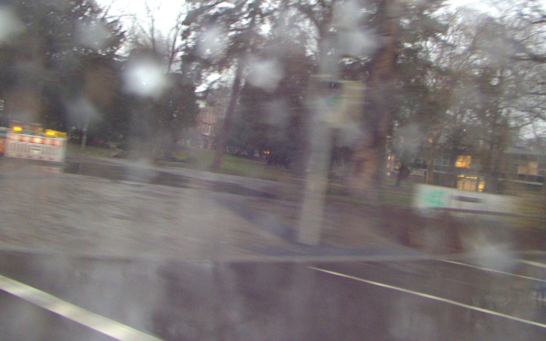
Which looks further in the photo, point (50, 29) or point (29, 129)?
point (50, 29)

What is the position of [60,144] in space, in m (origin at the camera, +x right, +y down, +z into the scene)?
(-8.92, -1.04, 20.37)

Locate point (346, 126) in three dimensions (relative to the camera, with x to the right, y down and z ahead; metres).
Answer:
(1.41, -0.80, 9.25)

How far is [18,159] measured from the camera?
19389 millimetres

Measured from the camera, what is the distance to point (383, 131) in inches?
927

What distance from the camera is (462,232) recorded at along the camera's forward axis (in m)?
12.5

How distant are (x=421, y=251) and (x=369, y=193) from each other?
13.2 m

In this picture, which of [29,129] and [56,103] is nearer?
[29,129]

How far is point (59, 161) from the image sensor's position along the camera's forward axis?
2039 cm

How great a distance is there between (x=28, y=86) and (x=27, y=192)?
105ft

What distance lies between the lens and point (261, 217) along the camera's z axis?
40.7ft

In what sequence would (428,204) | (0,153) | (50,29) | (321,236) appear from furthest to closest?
(50,29), (0,153), (428,204), (321,236)

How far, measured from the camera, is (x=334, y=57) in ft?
30.3

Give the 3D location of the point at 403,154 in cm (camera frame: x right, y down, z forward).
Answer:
(1841, -215, 6847)

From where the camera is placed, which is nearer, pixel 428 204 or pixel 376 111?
pixel 428 204

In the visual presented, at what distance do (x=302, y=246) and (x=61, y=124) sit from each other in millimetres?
43080

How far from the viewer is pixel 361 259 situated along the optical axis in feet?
28.7

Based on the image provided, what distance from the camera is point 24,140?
1956cm

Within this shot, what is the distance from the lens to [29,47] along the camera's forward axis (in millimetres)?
40871

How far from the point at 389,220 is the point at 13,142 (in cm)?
1528

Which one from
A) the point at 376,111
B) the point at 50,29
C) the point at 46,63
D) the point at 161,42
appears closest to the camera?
the point at 376,111

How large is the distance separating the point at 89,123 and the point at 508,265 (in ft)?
149

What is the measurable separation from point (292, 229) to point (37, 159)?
44.3ft
